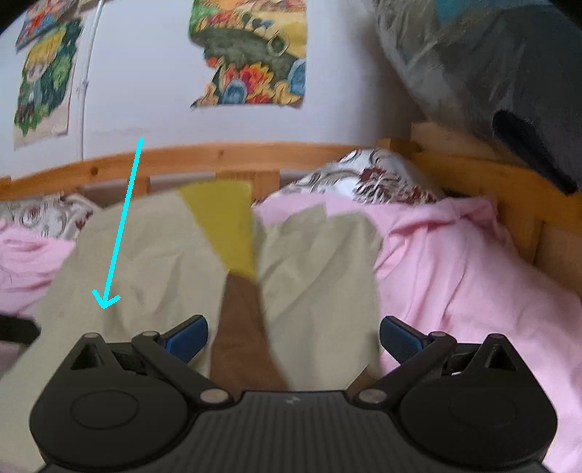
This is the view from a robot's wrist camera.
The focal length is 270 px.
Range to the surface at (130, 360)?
About 0.073 meters.

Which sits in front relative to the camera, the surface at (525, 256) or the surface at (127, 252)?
The surface at (127, 252).

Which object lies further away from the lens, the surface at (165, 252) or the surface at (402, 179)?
The surface at (402, 179).

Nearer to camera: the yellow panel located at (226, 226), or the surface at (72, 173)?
The yellow panel located at (226, 226).

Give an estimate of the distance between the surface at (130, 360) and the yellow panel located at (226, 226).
About 0.147 meters.

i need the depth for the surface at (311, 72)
About 0.478 meters.

